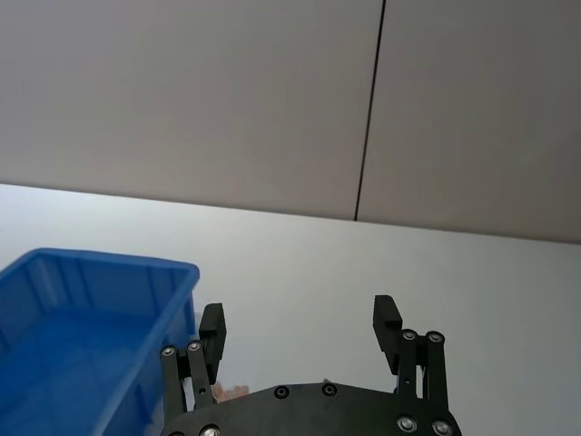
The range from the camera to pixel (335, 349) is 35.7 cm.
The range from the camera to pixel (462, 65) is 45.0 cm.
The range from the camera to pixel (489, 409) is 30.4 cm.
